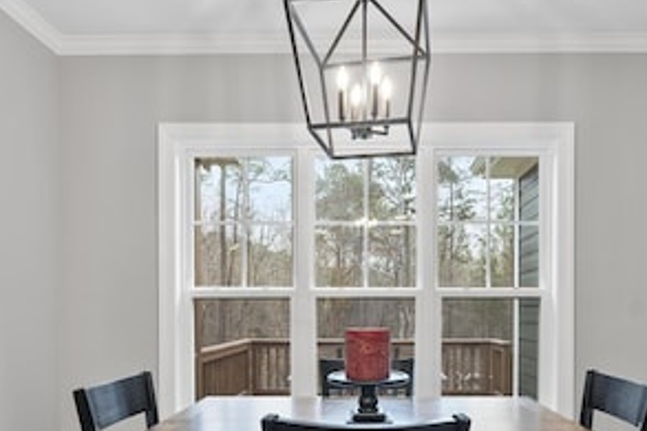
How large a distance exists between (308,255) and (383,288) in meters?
0.43

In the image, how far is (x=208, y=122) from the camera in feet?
12.2

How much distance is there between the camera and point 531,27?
3535 millimetres

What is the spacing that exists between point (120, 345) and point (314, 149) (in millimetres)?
1418

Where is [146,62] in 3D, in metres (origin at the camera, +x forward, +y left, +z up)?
(3.77, 0.88, 0.75)

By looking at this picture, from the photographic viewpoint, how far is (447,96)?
12.0 feet

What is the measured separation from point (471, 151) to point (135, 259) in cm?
181

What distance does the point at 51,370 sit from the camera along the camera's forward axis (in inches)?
138

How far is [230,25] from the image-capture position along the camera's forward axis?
3.58 meters

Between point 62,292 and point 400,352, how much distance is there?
69.5 inches

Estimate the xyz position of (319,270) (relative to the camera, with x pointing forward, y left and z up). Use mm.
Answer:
(3718, 19, -300)

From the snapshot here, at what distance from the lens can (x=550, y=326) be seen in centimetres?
355

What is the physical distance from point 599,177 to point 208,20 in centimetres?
206

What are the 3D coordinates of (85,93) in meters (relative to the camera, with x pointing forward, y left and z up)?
(3.76, 1.20, 0.59)

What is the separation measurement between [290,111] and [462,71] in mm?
895

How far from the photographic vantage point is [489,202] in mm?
3716

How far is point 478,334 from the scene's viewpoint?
12.0 feet

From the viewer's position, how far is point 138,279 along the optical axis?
3.63 meters
